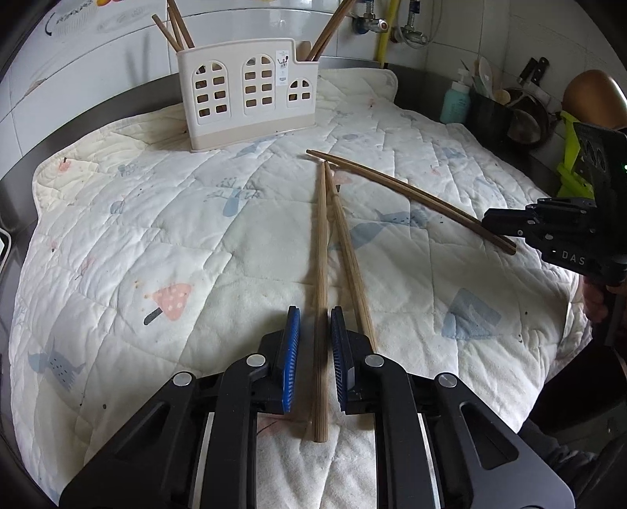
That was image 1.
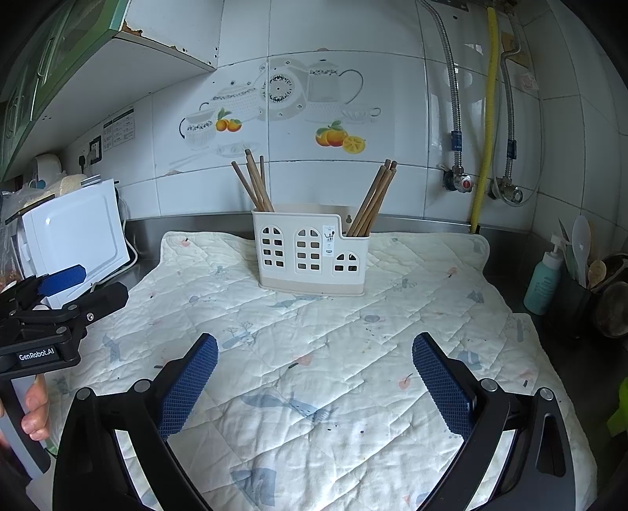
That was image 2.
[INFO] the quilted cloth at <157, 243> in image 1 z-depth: 158 mm.
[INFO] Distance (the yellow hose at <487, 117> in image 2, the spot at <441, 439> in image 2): 525 mm.
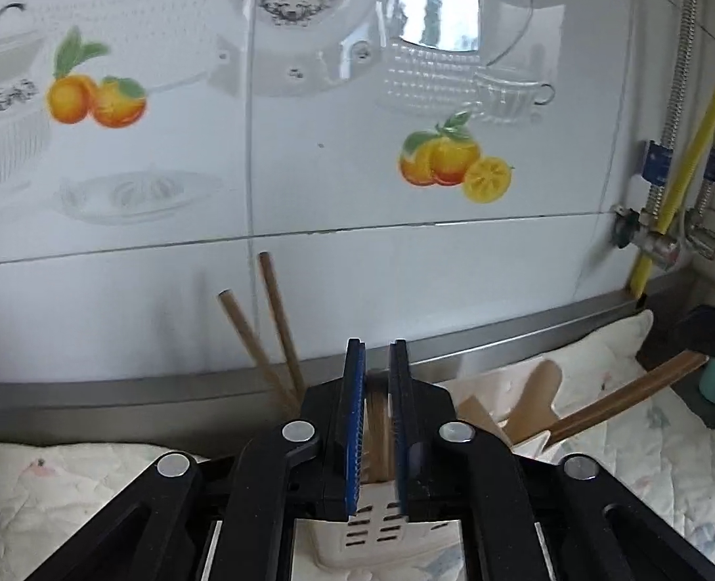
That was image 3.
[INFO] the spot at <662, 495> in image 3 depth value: 291 mm.
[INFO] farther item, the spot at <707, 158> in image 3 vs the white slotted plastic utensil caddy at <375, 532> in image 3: The spot at <707, 158> in image 3.
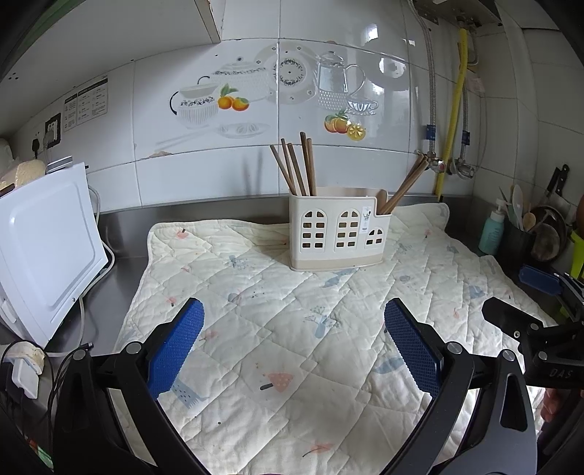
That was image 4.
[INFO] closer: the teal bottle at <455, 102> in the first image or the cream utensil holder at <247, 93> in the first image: The cream utensil holder.
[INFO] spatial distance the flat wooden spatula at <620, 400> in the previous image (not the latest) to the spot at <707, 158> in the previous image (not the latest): 372 mm.
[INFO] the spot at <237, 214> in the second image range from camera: 508 mm.
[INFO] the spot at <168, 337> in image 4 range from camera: 74 mm.
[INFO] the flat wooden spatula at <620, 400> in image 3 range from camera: 211 mm.
